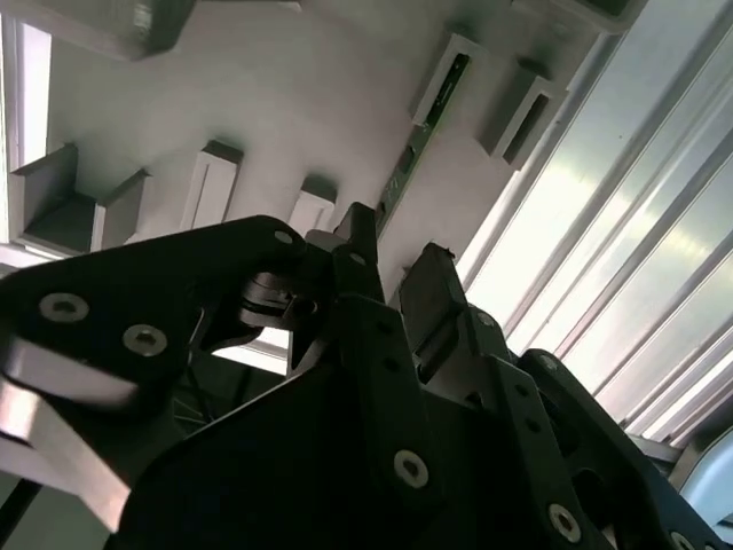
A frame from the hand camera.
**Question:** Of the two, the spot at pixel 131,479 and the spot at pixel 708,250, which is closest to the camera?
**Answer:** spot at pixel 131,479

**Question:** Can you see whether the spot at pixel 401,323 or the spot at pixel 479,288 is farther from the camera?
**Answer:** spot at pixel 479,288

**Question:** i need the depth for the spot at pixel 607,186
[cm]
**Answer:** 22.5

**Question:** Is the spot at pixel 273,293 nearer to the camera than the spot at pixel 430,138, or the other way round?
**Answer:** spot at pixel 273,293

